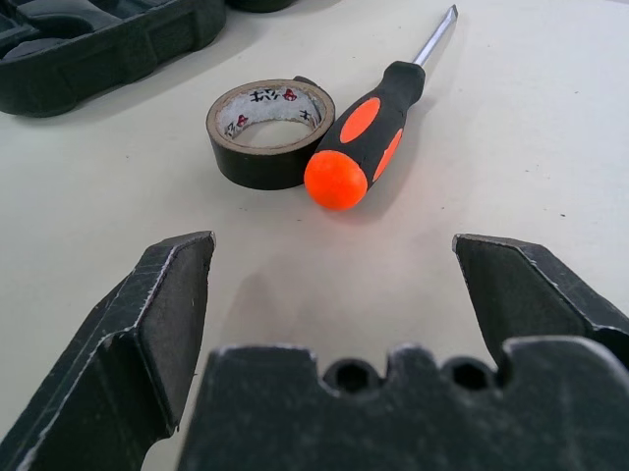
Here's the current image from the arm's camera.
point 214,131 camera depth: 0.146 m
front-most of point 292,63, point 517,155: point 517,155
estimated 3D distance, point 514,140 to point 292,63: 0.116 m
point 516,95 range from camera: 0.181 m
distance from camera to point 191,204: 0.148 m
